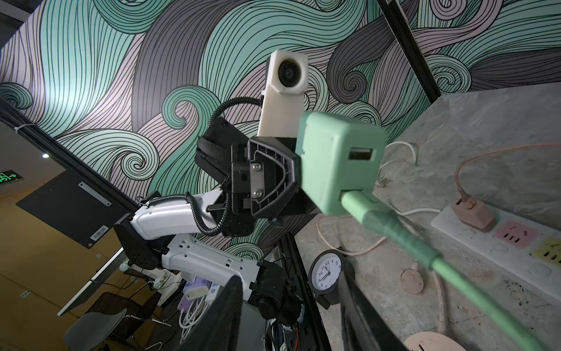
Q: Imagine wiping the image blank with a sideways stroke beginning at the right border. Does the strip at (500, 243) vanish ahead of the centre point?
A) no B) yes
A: B) yes
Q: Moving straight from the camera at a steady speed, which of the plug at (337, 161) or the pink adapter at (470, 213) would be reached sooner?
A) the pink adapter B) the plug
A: B) the plug
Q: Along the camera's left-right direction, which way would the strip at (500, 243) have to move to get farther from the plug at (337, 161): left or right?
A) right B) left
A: A) right
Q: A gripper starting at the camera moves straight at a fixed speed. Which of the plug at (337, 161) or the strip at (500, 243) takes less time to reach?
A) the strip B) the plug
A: B) the plug
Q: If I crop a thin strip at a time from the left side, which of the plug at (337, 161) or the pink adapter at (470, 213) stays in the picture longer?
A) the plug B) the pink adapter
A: B) the pink adapter
